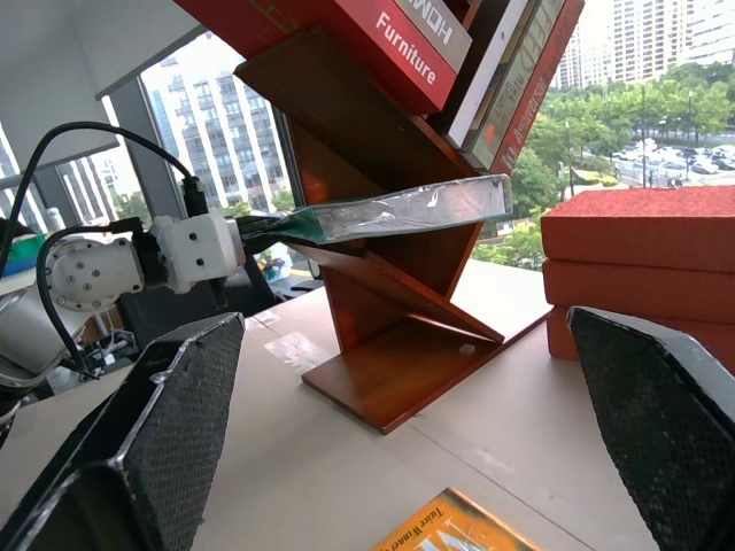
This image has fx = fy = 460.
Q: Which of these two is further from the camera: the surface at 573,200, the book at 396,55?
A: The surface at 573,200
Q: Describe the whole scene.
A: A dark reddish-brown wooden shelf holding books stands on a pale table, with a stack of red box-like objects to its right and an orange-covered book at the bottom of the view. A white robot arm with black cables reaches in from the left, and two black gripper jaws frame the foreground. Through the windows there are tall buildings, green trees and parked cars.
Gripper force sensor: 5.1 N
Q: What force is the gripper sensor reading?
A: 5.1 N
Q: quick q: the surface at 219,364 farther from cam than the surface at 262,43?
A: No
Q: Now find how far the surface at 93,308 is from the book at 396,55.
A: 0.301 metres
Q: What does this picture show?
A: A robot arm holds a long plastic-wrapped tool near a tilted wooden bookshelf on a pale table by large windows.
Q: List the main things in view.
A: Robot arm, wooden shelf, books, red blocks, black gripper jaws, table, windows
